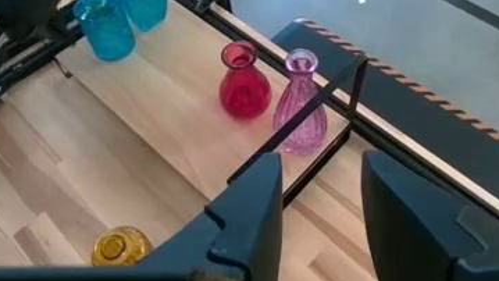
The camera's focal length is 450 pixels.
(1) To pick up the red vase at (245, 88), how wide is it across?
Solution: 5.6 cm
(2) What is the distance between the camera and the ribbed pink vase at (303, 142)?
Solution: 55.4 cm
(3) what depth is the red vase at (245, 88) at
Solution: 56.3 cm
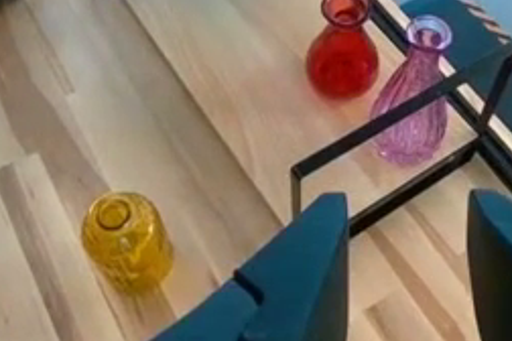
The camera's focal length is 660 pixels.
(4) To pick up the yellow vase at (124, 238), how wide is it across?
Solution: 5.5 cm
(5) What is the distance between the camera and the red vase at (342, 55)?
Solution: 58.5 cm
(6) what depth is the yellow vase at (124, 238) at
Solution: 49.3 cm
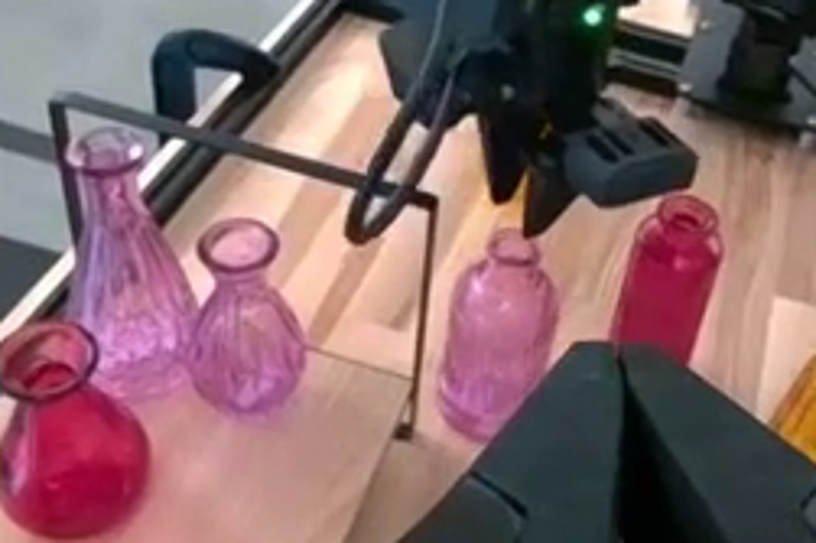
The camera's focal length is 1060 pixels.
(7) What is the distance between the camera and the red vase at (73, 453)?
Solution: 46.2 cm
